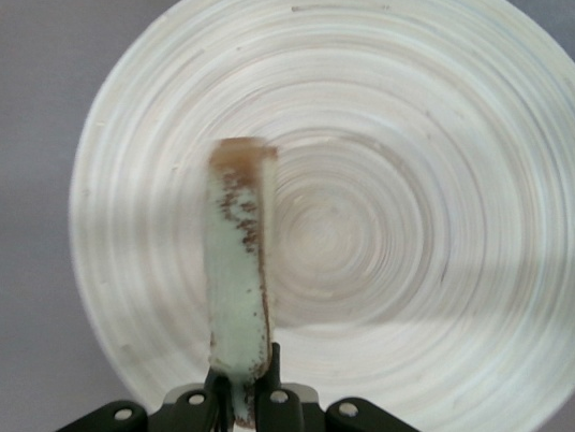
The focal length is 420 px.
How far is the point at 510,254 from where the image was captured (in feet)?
0.779

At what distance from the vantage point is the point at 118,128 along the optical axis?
24.7 centimetres

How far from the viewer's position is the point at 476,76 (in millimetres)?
223

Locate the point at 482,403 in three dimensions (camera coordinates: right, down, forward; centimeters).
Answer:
(11.4, 10.9, 24.4)

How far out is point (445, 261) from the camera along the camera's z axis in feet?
0.800

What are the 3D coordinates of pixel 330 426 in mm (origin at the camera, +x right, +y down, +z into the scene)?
(11, 55, 109)

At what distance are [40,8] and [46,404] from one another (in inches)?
11.51

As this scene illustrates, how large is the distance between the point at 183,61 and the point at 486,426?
10.73 inches

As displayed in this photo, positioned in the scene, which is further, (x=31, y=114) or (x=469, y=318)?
(x=31, y=114)

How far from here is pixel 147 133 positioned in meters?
0.247

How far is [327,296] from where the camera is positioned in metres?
0.257

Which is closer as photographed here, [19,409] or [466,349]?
[466,349]

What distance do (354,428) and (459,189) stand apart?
0.164m

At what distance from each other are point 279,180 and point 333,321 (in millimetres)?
95

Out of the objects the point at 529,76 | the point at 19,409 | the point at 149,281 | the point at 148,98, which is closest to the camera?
the point at 529,76

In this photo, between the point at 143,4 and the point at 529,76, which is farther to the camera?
the point at 143,4

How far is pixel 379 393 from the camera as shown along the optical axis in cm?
25.8

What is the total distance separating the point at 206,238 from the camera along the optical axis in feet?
0.421

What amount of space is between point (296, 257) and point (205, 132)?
0.304 feet

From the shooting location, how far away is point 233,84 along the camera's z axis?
23.3cm

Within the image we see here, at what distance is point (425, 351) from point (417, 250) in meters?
0.063

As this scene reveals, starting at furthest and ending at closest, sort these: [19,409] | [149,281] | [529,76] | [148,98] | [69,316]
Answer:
[19,409]
[69,316]
[149,281]
[148,98]
[529,76]

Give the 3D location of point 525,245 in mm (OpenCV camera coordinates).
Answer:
(133, 17, 235)
